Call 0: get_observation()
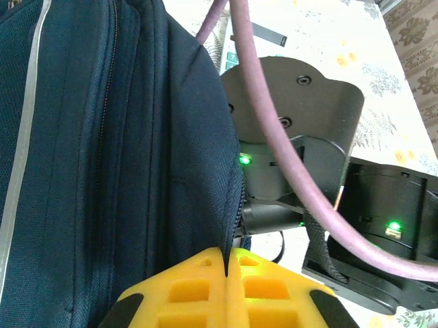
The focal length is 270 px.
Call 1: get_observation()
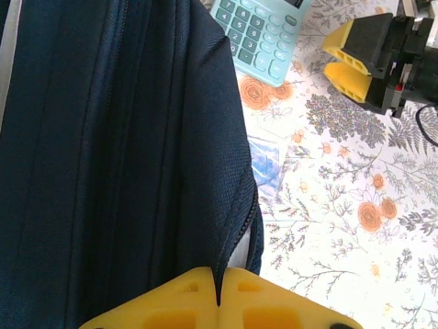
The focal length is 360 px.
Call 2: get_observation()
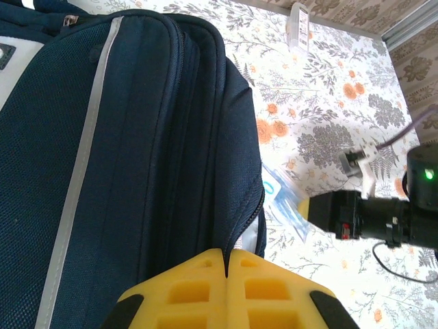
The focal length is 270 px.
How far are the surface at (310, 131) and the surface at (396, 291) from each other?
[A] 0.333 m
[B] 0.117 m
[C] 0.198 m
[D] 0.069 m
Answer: A
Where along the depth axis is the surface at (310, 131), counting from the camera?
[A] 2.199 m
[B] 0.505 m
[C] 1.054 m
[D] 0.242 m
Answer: B
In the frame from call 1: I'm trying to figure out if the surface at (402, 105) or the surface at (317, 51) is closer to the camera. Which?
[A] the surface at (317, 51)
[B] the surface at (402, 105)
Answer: B
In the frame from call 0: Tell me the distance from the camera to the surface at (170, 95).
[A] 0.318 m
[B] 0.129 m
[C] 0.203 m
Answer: B
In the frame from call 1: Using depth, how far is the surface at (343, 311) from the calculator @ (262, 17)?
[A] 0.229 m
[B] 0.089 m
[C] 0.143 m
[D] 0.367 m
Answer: D
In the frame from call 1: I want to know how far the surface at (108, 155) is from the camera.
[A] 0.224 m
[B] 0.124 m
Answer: B
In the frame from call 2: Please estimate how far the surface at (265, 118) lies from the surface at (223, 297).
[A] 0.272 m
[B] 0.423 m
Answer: B
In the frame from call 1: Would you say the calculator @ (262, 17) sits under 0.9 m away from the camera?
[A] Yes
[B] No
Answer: A
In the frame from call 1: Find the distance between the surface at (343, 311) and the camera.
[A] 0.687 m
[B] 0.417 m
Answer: B
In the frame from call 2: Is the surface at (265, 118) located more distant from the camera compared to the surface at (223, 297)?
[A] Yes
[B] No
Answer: A
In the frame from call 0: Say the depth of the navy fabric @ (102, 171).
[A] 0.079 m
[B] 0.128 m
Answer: B
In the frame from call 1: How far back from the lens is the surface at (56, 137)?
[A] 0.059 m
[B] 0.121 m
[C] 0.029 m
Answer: B
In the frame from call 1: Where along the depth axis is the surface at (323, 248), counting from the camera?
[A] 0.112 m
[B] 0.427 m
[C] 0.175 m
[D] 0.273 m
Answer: B
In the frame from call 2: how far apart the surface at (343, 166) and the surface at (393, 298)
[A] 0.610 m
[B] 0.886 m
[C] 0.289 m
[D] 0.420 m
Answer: C
